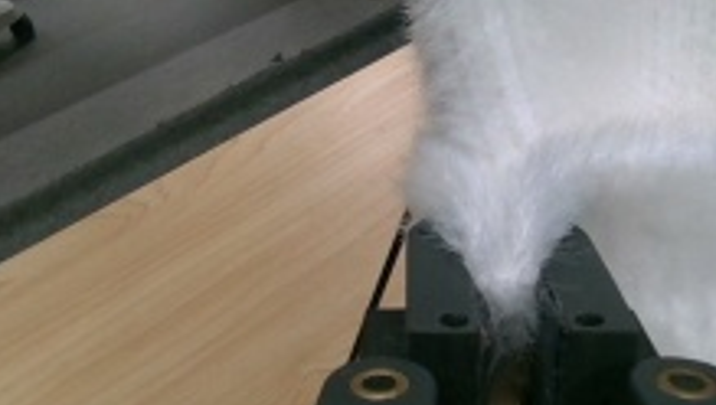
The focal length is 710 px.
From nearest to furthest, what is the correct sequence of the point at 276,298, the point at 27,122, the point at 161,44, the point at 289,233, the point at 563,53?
the point at 563,53 < the point at 276,298 < the point at 289,233 < the point at 27,122 < the point at 161,44

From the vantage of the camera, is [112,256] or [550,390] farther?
[112,256]

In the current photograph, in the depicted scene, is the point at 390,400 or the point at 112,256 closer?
the point at 390,400

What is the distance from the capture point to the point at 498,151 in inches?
3.74

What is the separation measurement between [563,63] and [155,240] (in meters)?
0.35

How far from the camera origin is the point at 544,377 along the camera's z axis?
8.1 centimetres

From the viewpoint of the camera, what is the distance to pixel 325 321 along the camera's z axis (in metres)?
0.36

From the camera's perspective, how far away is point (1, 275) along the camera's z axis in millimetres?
402

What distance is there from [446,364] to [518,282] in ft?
0.06

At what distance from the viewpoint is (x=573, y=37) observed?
9.7cm

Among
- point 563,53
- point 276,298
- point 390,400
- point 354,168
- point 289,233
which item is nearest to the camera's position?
point 390,400

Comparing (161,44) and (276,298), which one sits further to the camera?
(161,44)

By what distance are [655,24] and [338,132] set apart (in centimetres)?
36.8

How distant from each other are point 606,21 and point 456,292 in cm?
4.5

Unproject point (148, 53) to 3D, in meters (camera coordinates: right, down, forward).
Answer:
(-0.464, -0.332, 1.652)

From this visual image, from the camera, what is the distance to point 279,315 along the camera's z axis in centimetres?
36.2

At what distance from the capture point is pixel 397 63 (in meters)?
0.51

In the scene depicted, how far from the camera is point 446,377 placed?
0.08 meters

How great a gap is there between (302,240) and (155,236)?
0.09 meters

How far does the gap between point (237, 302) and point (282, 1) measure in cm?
149.6

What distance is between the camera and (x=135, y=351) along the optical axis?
1.169 feet

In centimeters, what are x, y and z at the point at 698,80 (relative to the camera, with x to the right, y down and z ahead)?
(5.1, -1.8, 10.3)

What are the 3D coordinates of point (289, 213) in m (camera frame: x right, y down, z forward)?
(-0.038, 0.007, 0.414)
